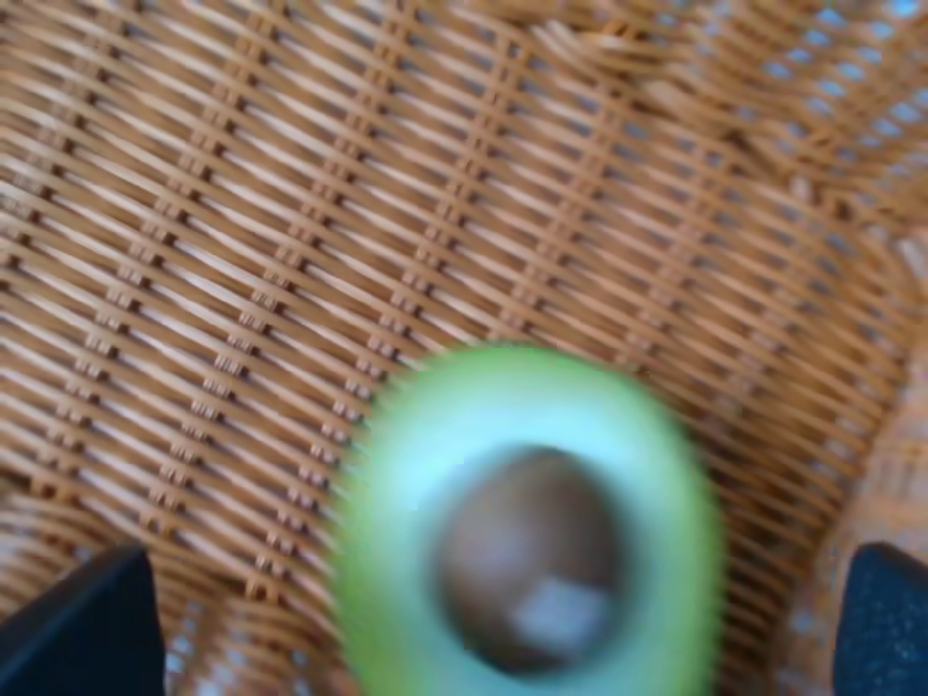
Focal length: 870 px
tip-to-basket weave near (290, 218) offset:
0.043 m to the left, then 0.026 m up, then 0.100 m forward
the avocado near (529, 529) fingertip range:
0.041 m
